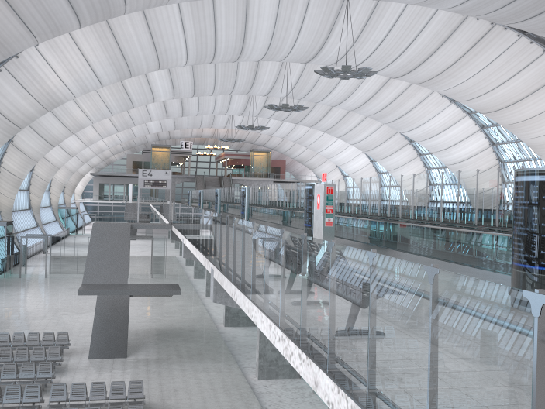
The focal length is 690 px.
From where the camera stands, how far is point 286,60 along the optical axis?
52.8 m

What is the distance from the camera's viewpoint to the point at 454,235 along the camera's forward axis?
13735 mm

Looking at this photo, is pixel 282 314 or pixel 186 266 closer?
pixel 282 314

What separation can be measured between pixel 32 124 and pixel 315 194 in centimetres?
4739

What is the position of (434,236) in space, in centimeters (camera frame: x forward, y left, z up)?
(1469, -350, -69)

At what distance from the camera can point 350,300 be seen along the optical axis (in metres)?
4.90

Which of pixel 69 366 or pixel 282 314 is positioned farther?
pixel 69 366

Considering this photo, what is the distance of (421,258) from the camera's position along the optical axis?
15.1 metres

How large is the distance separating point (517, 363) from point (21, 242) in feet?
171

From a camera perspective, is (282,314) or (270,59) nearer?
(282,314)

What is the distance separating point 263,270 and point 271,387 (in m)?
16.0

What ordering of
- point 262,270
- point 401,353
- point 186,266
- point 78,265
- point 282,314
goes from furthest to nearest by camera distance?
point 186,266 > point 78,265 > point 262,270 > point 282,314 > point 401,353

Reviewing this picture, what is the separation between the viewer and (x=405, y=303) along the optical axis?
3.88m

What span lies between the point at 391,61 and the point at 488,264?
132 ft

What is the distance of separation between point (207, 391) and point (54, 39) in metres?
27.4

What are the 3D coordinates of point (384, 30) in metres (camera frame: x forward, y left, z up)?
(46.73, -7.72, 11.94)

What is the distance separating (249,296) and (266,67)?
5590cm

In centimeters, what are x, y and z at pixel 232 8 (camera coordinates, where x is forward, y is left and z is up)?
(4361, 254, 1240)

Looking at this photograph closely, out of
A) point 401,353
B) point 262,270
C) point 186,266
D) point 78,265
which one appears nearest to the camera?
point 401,353

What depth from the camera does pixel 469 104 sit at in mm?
55646

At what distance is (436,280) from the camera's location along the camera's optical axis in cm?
348

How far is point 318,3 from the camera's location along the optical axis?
1734 inches

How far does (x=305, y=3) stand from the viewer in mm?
43966
